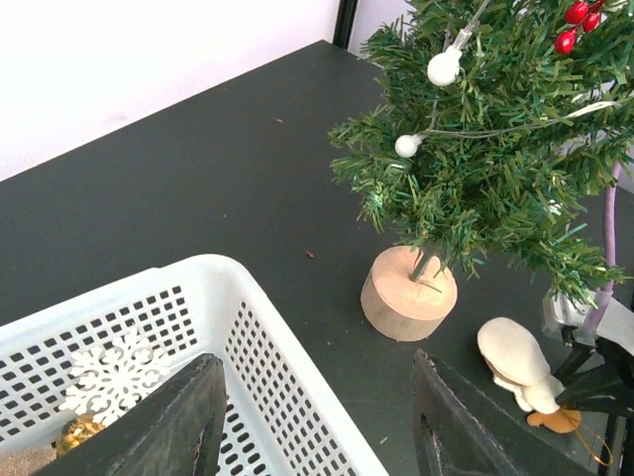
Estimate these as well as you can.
the surface at (501, 312) range from camera: 46.3 centimeters
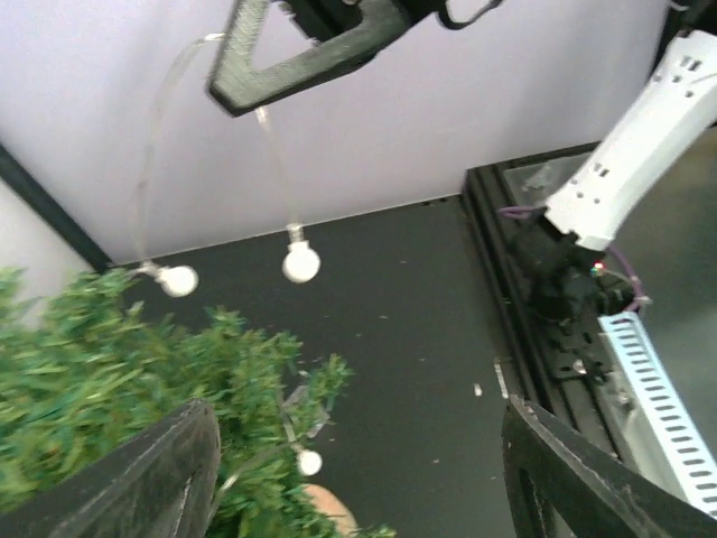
the surface at (415, 396) range from camera: 53.3 centimeters
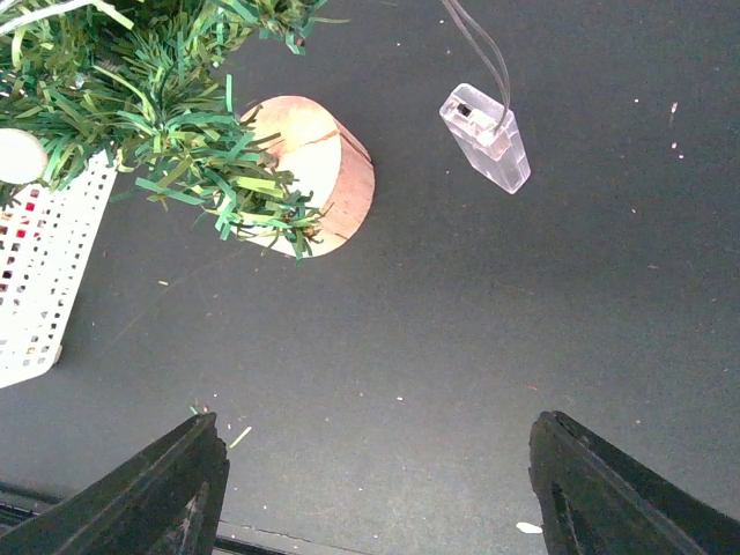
the surface at (242, 53) range from camera: 37.0 centimeters
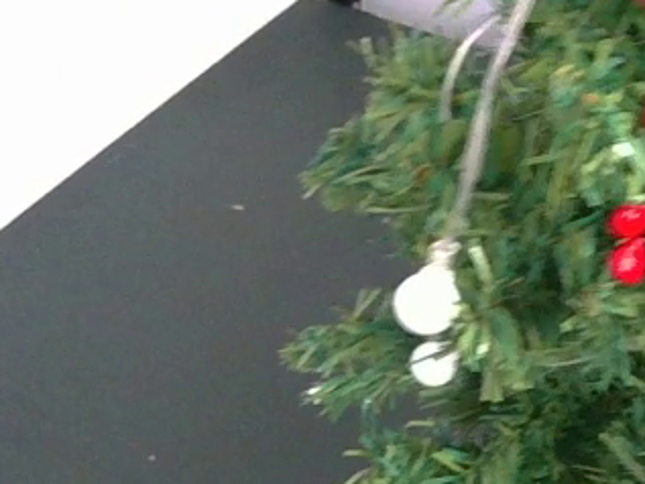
the surface at (196, 173) range from camera: 69.9 centimeters
